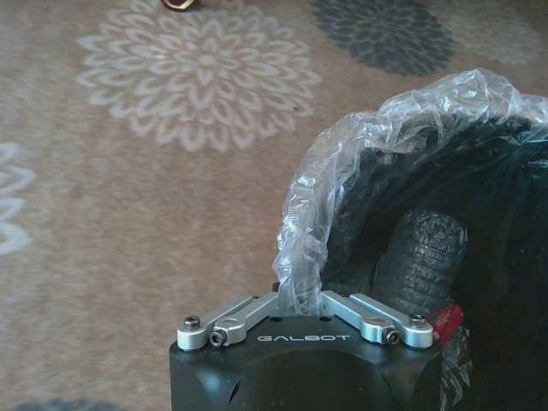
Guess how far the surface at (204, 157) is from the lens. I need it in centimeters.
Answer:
55.5
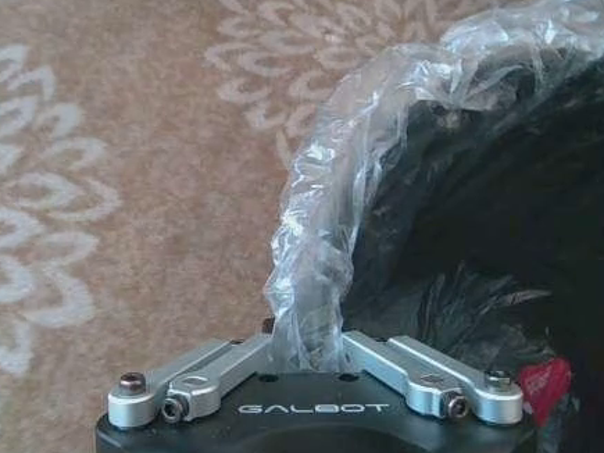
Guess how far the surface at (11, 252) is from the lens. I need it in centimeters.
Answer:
43.0
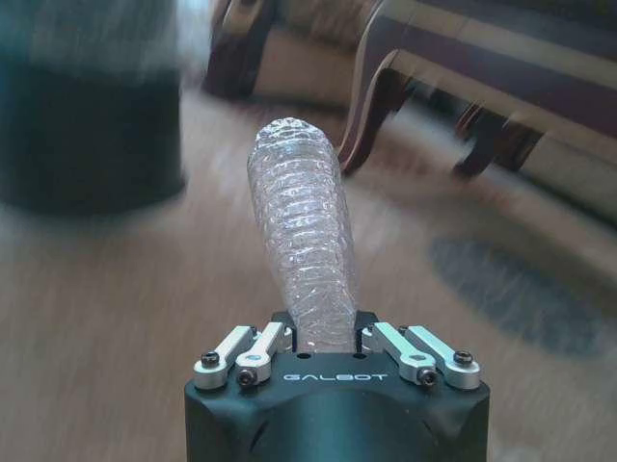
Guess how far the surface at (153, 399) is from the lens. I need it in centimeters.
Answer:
36.1
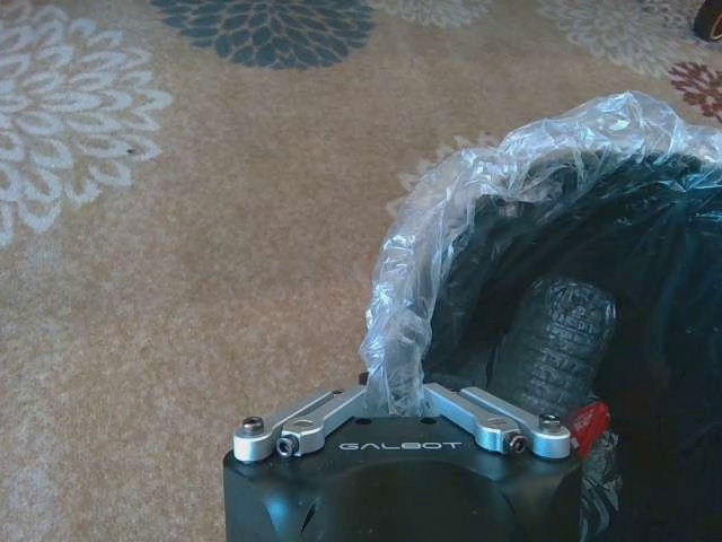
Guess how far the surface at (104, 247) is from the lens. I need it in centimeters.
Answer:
48.8
